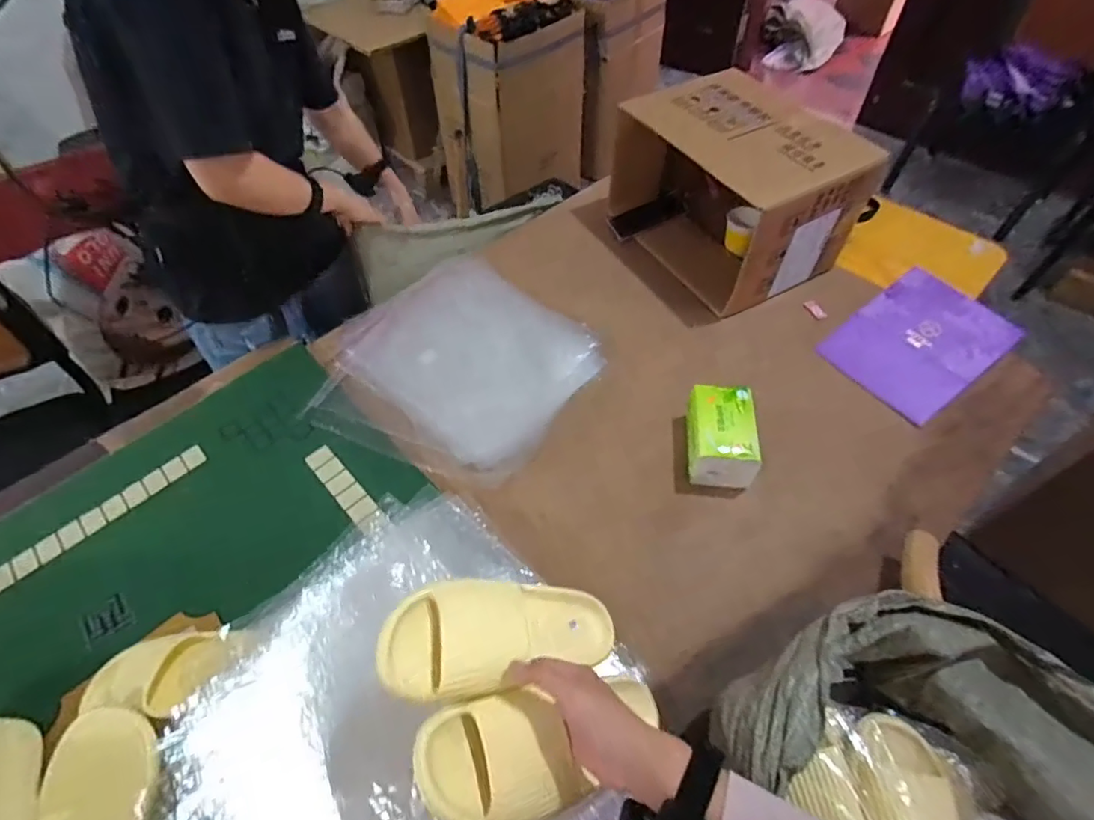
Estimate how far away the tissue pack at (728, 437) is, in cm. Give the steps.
Opposite edges: (724, 386), (725, 489)
True span parallel to the image plane ≈ 15.6 cm
Apparent span = √((725 - 724)² + (489 - 386)²) = 103 px
Focal length ≈ 540 px
Depth = focal length × true span / apparent span = 540 × 15.6 / 103 = 81.8 cm
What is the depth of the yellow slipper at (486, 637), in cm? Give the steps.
Opposite edges: (375, 655), (609, 613)
True span parallel to the image plane ≈ 22.9 cm
Apparent span = √((609 - 375)² + (655 - 613)²) = 238 px
Depth = focal length × true span / apparent span = 540 × 22.9 / 238 = 52.0 cm
